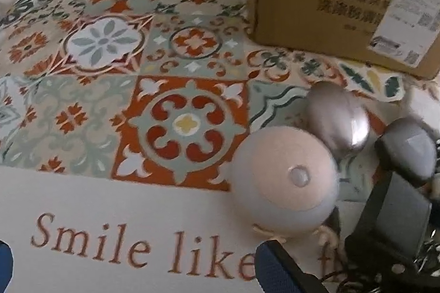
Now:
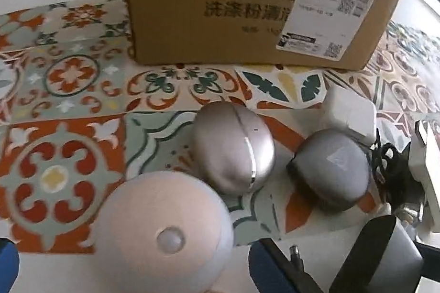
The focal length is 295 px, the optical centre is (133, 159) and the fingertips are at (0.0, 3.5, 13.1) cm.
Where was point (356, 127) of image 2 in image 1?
[428, 121]
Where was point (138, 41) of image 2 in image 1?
[260, 23]
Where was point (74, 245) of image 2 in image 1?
[204, 182]
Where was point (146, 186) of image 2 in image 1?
[277, 134]
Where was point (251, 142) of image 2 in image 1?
[354, 115]
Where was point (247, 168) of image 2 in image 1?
[350, 137]
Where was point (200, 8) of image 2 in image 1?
[315, 3]
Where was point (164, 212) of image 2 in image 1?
[294, 155]
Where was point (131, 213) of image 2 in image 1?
[267, 152]
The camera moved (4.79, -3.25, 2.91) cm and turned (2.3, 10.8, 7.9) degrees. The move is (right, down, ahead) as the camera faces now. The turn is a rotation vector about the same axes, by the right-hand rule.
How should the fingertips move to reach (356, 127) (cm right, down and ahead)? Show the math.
In image 1: (428, 121)
Lens distortion: too large to triangulate
Estimated depth ≈ 16.1 cm
Right of the camera ≈ 15.5 cm
Down from the camera ≈ -2.3 cm
From the fingertips = (right, down, depth) - fingertips = (15.5, -2.3, 16.1) - (0.0, 3.5, 13.1) = (15.5, -5.8, 3.0) cm
Is that point where the fingertips would close? no
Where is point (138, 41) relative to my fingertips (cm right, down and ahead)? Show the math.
In image 1: (260, 23)
Lens distortion: too large to triangulate
Estimated depth ≈ 21.9 cm
Right of the camera ≈ 0.4 cm
Down from the camera ≈ -9.3 cm
From the fingertips = (right, down, depth) - fingertips = (0.4, -9.3, 21.9) - (0.0, 3.5, 13.1) = (0.4, -12.8, 8.8) cm
Is that point where the fingertips would close? no
